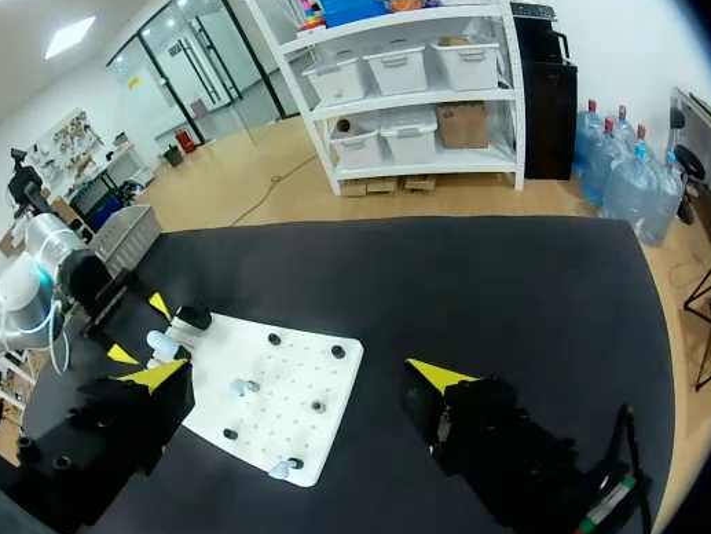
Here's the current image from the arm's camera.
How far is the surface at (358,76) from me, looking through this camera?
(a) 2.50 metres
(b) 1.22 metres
b
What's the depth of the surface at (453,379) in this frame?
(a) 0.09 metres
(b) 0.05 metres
a
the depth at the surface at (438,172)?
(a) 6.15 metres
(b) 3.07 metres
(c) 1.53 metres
c
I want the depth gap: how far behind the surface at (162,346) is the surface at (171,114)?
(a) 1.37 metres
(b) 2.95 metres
b
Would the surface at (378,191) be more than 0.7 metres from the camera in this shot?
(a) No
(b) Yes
b
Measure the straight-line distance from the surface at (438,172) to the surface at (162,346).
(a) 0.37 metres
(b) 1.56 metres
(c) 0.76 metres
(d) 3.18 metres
b
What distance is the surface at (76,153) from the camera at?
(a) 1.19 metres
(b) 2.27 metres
b
